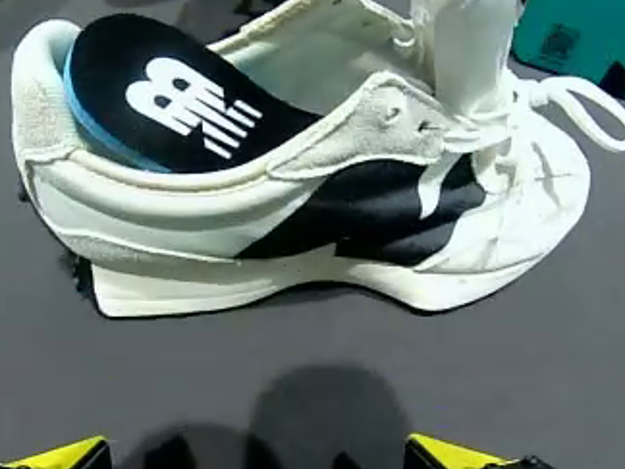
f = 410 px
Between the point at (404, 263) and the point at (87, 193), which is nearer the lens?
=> the point at (87, 193)
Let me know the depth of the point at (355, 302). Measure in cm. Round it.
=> 20cm
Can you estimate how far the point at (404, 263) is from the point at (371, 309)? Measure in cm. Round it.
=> 4cm
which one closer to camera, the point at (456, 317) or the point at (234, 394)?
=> the point at (234, 394)
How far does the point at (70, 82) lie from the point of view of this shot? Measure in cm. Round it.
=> 10cm
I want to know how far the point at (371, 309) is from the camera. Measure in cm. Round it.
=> 19cm
